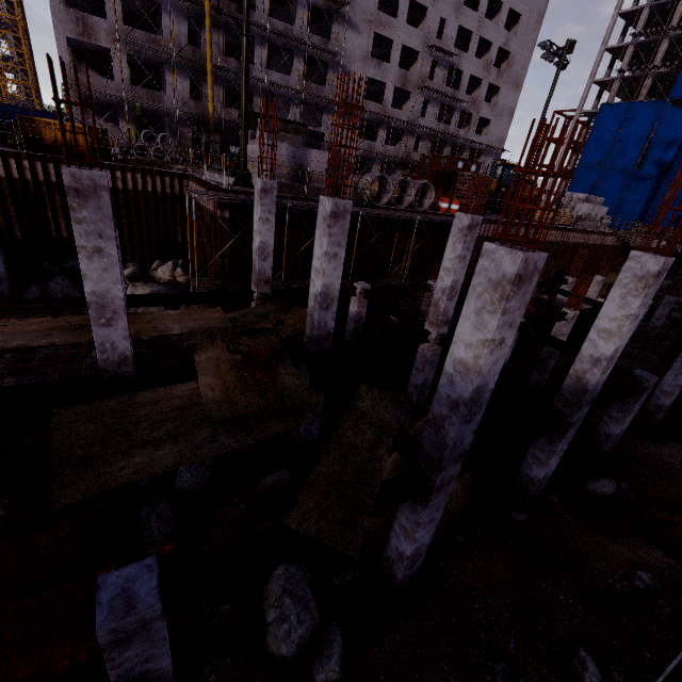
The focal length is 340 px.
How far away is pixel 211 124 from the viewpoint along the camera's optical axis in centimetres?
3084

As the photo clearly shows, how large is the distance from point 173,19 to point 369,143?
22.9 meters

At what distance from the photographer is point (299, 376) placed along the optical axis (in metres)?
8.45

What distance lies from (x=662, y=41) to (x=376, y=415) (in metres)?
71.1

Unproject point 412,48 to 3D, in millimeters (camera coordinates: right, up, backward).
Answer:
(8503, 34581, -40312)

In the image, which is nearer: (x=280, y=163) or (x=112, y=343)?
(x=112, y=343)

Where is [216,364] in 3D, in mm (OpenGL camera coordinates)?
(-3052, -589, -8383)

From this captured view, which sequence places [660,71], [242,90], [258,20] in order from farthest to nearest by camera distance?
[660,71] > [258,20] > [242,90]

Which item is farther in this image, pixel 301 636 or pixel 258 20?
pixel 258 20

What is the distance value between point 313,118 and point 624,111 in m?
43.9

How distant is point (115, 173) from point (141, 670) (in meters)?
22.9

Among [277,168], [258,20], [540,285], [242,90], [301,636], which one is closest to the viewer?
[301,636]

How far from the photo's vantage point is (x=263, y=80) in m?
33.2

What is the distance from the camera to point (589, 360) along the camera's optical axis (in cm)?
827

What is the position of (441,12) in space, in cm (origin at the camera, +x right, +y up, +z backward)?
(1184, 3865, -4009)

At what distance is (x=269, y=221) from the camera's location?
1251cm

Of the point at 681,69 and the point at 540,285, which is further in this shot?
the point at 681,69

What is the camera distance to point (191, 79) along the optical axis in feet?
123

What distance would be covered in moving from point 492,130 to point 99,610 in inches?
2549

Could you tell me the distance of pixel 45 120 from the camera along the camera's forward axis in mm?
18422

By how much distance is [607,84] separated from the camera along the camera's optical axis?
52.6 meters

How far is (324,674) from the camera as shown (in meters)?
6.17

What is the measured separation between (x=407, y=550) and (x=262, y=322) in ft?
24.7
